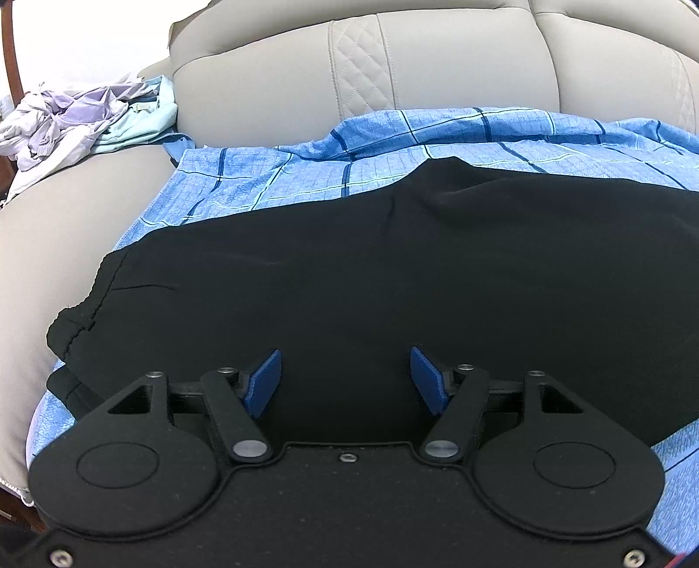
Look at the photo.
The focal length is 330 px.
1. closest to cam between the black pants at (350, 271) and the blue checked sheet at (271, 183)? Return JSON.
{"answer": "black pants"}
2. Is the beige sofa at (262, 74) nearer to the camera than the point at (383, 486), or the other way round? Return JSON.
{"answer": "point at (383, 486)"}
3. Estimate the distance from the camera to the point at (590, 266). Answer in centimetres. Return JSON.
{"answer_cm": 16.6}
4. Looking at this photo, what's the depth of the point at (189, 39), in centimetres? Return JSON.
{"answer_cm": 44.9}
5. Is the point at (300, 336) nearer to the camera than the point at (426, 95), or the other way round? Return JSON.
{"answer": "point at (300, 336)"}
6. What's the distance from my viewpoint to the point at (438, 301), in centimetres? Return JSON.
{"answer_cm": 17.5}
